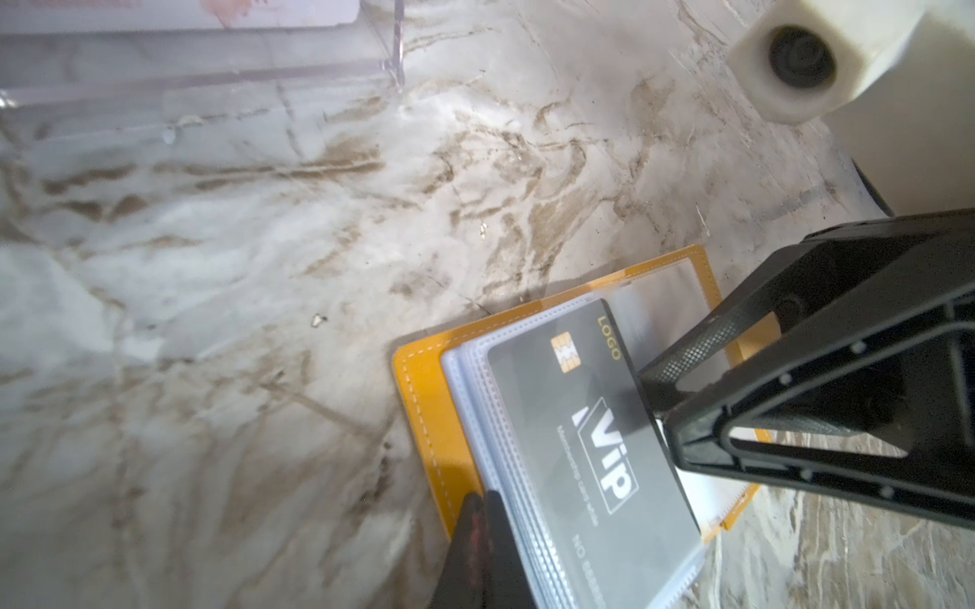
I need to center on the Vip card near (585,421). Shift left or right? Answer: right
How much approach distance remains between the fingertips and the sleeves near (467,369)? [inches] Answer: 0.8 inches
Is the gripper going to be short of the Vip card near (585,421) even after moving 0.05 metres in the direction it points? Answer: no
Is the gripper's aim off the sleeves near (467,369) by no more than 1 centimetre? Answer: no
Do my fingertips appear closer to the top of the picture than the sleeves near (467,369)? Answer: no
